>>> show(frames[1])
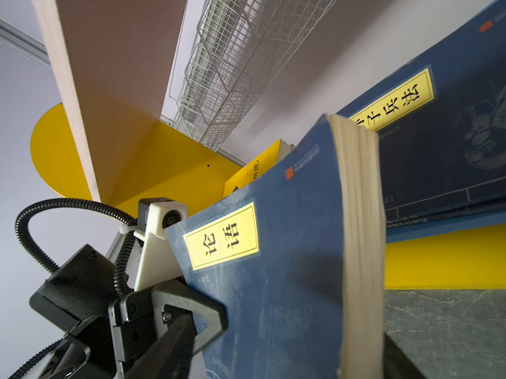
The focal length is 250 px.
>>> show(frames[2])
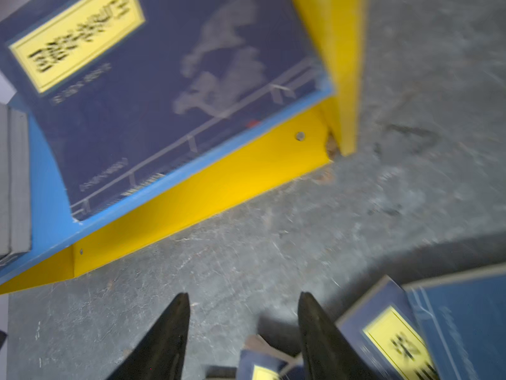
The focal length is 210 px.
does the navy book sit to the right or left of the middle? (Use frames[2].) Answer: left
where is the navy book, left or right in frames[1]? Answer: right
